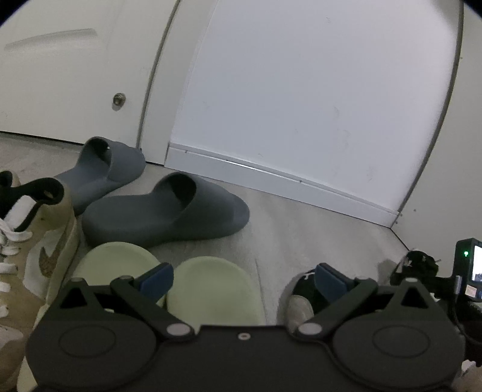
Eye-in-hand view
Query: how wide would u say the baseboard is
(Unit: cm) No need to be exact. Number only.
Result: 6
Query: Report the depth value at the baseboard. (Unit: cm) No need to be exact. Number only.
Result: 48
